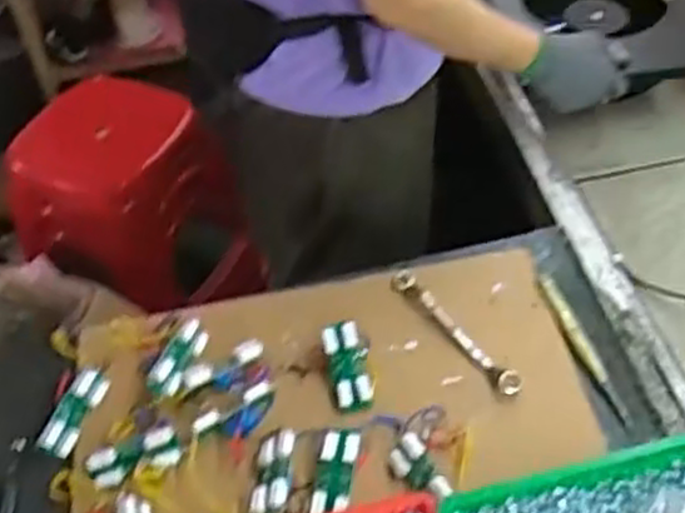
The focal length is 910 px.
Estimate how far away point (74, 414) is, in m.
0.862
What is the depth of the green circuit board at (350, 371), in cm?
88.8
